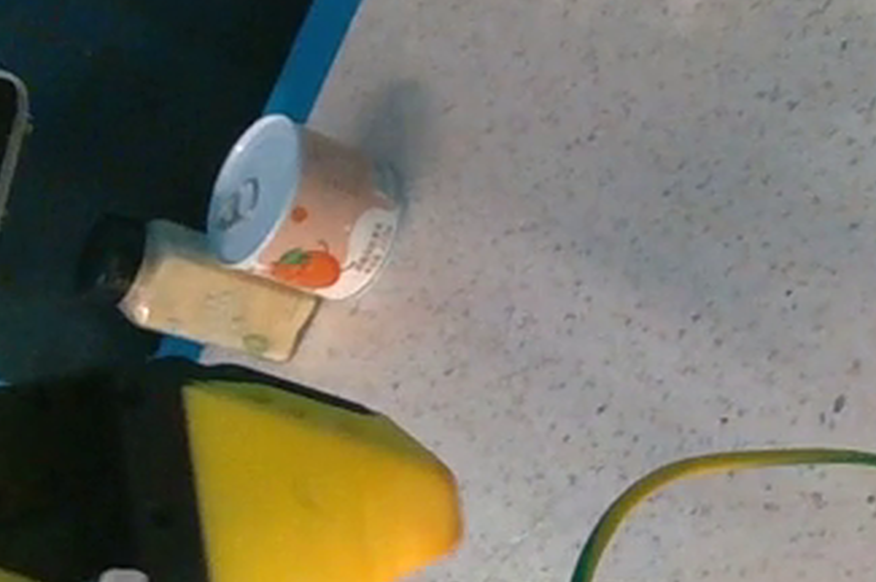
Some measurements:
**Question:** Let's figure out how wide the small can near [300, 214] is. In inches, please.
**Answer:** 3.6

